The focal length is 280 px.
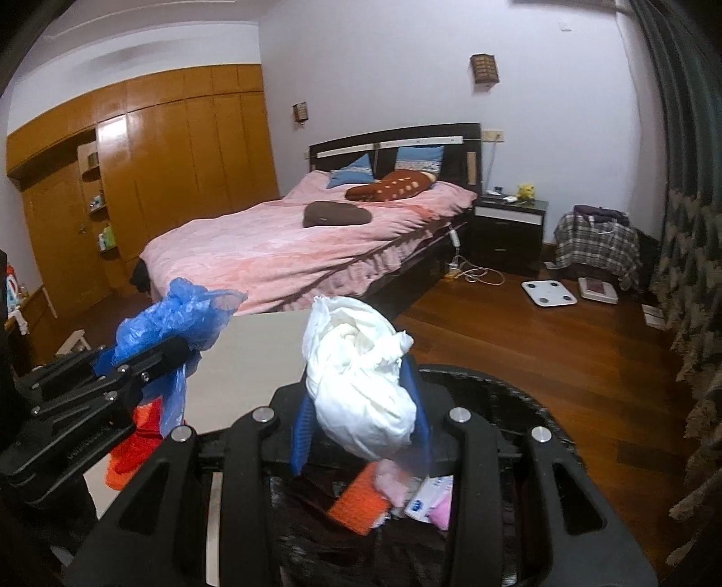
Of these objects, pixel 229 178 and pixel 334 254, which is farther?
pixel 229 178

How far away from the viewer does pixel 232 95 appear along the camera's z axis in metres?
2.542

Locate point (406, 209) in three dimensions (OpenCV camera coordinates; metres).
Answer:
(0.232, -0.453, 1.379)

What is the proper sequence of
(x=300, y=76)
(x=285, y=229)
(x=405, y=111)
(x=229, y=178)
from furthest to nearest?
(x=229, y=178)
(x=300, y=76)
(x=405, y=111)
(x=285, y=229)

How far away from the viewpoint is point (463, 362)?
1.057 m

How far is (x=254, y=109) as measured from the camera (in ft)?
9.335

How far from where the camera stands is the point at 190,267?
0.821 meters

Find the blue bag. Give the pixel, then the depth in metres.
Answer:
[180, 311], 0.140 metres

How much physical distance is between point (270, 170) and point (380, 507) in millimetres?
3874

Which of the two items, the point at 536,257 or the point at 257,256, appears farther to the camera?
the point at 536,257

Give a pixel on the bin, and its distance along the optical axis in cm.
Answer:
[496,393], 32.6 cm

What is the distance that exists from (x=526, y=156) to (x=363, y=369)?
210.8cm

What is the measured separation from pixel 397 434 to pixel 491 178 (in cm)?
216.4

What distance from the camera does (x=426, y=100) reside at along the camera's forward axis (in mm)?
1788

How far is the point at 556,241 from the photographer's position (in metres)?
1.541

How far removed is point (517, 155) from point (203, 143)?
3258 mm

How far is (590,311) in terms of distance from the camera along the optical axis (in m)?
1.149

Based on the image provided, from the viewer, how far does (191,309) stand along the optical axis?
0.480ft

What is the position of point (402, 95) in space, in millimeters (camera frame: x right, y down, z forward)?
(350, -1714, 1890)
